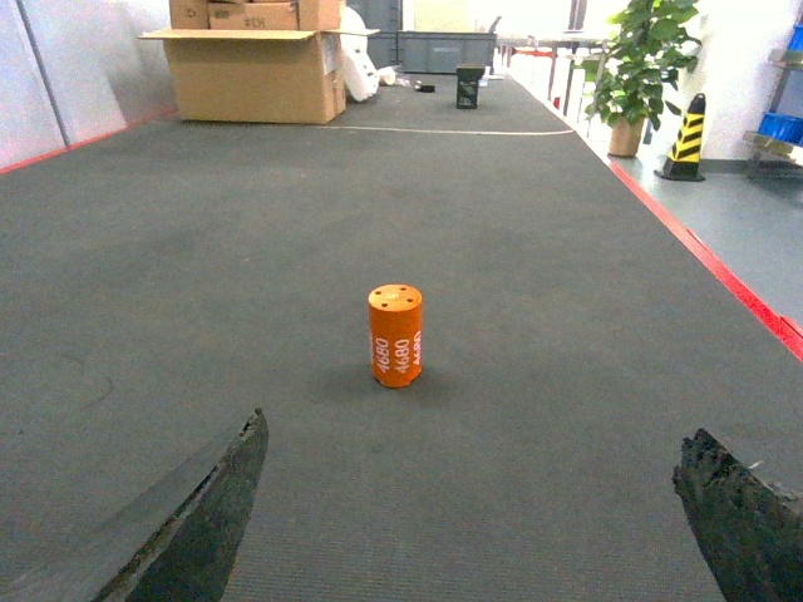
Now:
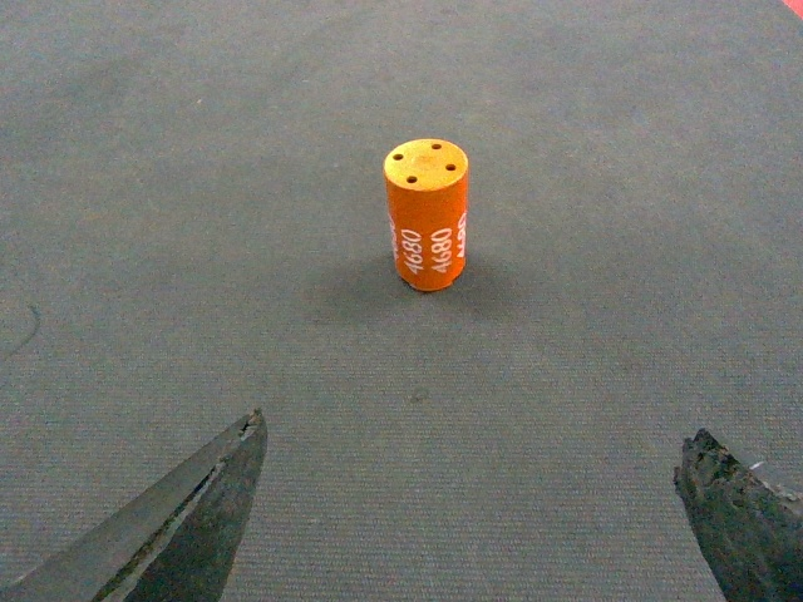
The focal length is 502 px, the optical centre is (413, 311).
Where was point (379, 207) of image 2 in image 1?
[365, 335]
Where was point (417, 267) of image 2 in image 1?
[385, 367]
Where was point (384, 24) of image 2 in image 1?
[385, 221]
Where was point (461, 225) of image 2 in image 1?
[416, 339]
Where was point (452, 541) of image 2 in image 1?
[387, 537]
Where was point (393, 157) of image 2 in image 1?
[375, 293]
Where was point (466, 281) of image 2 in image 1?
[419, 383]
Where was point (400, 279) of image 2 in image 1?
[374, 377]
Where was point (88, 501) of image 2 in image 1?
[133, 498]
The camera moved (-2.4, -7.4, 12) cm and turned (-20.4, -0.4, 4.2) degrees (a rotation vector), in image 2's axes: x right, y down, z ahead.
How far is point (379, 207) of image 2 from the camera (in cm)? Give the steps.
Match in image 1: (365, 335)
Lens distortion: small
With the camera's turn undone = (365, 335) rotated by (20.4, 0.4, -4.2) degrees = (362, 155)
Disparity in y = 155 - 207 = -52 px
Pixels from centre = 155 - 311 = -156 px
Depth = (focal length * move down - pixels from centre * move ahead) / disparity = (502 * (-7.4) - (-156) * 12) / (-52) = (-3714.8 - (-1872)) / (-52) = -1842.8 / (-52) = 35.4 cm
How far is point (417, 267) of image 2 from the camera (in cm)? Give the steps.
Match in image 1: (385, 367)
Lens distortion: small
With the camera's turn undone = (385, 367) rotated by (20.4, 0.4, -4.2) degrees = (385, 188)
Disparity in y = 188 - 267 = -79 px
Pixels from centre = 188 - 311 = -123 px
Depth = (focal length * move down - pixels from centre * move ahead) / disparity = (502 * (-7.4) - (-123) * 12) / (-79) = (-3714.8 - (-1476)) / (-79) = -2238.8 / (-79) = 28.3 cm
